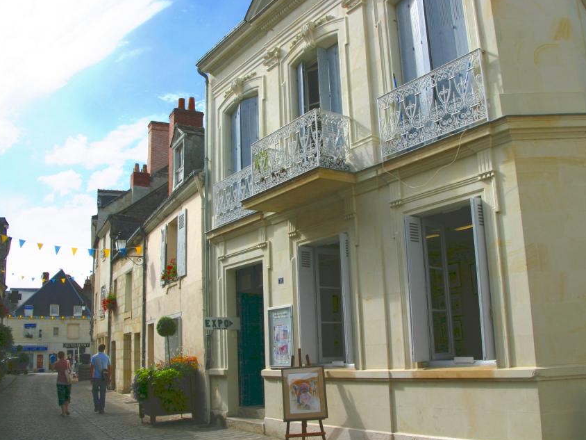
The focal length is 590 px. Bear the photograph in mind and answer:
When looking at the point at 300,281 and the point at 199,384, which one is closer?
the point at 300,281

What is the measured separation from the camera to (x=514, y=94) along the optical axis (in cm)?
680

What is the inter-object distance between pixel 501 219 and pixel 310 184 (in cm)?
286

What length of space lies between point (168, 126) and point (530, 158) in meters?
18.1

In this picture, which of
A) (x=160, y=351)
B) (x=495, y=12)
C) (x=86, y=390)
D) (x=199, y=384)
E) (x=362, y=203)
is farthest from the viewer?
(x=86, y=390)

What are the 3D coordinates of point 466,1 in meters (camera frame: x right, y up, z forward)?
(2.19, 2.75, 7.40)

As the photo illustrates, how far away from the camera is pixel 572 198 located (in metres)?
6.54

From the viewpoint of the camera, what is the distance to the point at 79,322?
55.5 m

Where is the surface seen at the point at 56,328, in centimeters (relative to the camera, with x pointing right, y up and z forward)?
(-2163, -991, 5434)

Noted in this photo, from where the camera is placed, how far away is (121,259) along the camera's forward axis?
21.1 meters

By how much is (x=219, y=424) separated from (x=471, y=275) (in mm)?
5703

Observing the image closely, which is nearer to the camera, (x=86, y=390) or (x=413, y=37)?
(x=413, y=37)

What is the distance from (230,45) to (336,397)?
7.26 m

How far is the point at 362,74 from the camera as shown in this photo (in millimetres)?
8779

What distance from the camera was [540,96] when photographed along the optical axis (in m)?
6.80

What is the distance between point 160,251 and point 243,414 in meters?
6.31

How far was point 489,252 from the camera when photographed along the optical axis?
22.1 feet

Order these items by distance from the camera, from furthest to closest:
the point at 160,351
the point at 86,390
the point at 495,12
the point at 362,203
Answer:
the point at 86,390, the point at 160,351, the point at 362,203, the point at 495,12

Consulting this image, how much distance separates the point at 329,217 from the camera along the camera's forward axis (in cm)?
903

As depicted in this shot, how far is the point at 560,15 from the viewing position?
7.03m

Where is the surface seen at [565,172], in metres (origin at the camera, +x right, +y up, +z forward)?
(3.07, 0.54, 6.60)

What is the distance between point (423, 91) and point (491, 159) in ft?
4.71

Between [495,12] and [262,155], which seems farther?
[262,155]
